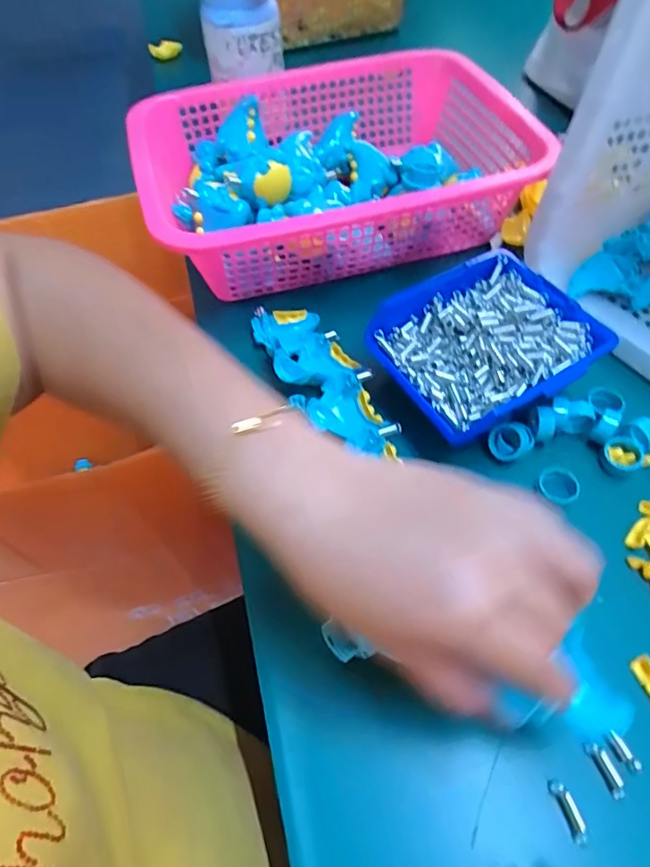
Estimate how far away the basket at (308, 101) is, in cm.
50.2
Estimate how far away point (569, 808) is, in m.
0.253
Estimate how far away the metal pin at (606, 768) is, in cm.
26.0
